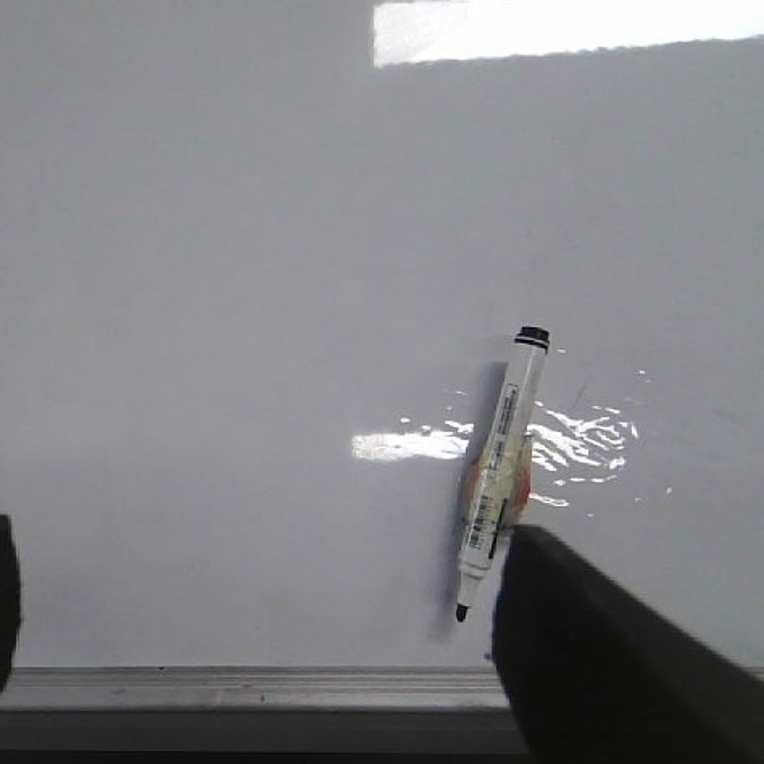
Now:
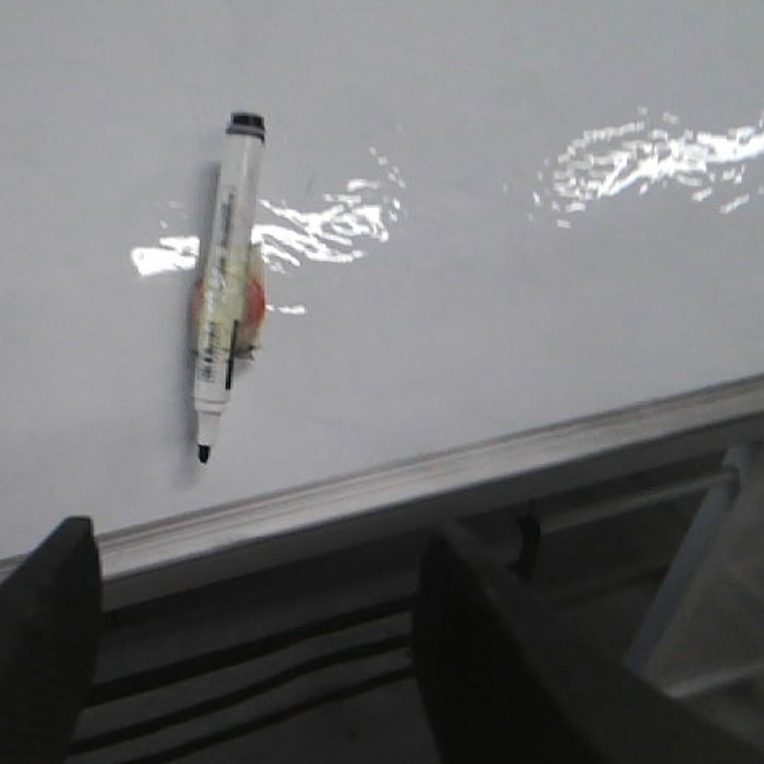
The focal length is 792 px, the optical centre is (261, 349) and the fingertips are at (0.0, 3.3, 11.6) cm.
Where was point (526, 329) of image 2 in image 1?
out of view
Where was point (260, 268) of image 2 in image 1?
[529, 459]
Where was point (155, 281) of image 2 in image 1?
[435, 455]
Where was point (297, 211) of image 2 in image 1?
[566, 416]
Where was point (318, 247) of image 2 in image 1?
[582, 450]
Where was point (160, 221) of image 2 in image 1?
[446, 405]
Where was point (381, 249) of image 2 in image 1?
[642, 461]
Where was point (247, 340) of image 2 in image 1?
[511, 519]
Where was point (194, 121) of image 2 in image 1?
[483, 328]
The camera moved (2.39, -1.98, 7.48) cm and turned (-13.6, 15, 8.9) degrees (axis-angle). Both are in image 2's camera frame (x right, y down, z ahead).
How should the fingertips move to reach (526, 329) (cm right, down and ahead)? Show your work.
In image 1: out of view, so can't triangulate
Depth by eye ≈ 35.5 cm
Right of the camera = (x - centre x) · depth / focal length = (526 - 261) · 35.5 / 792 = 11.9 cm
Down from the camera = (y - centre y) · depth / focal length = (329 - 349) · 35.5 / 792 = -0.9 cm
Offset = (right, down, depth) - fingertips = (11.9, -0.9, 35.5) - (0.0, 3.3, 11.6) = (11.9, -4.2, 23.9) cm
Between the fingers? no
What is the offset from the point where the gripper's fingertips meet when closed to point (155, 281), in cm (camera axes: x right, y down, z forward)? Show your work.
In image 1: (435, 455)
Lens distortion: small
Without the rotation = (435, 455) rotated by (13.6, -15, -8.9) degrees = (224, 254)
Disparity in x = 224 - 155 = 69 px
Pixels from centre = 224 - 261 = -37 px
Depth = (focal length · move right - pixels from centre · move ahead) / disparity = (792 · 2.39 - (-37) · 7.48) / 69 = (1892.88 - (-276.76)) / 69 = 2169.64 / 69 = 31.4 cm
Right of the camera = (x - centre x) · depth / focal length = (155 - 261) · 31.4 / 792 = -4.2 cm
Down from the camera = (y - centre y) · depth / focal length = (281 - 349) · 31.4 / 792 = -2.7 cm
Offset = (right, down, depth) - fingertips = (-4.2, -2.7, 31.4) - (0.0, 3.3, 11.6) = (-4.2, -6.0, 19.8) cm
Between the fingers? no
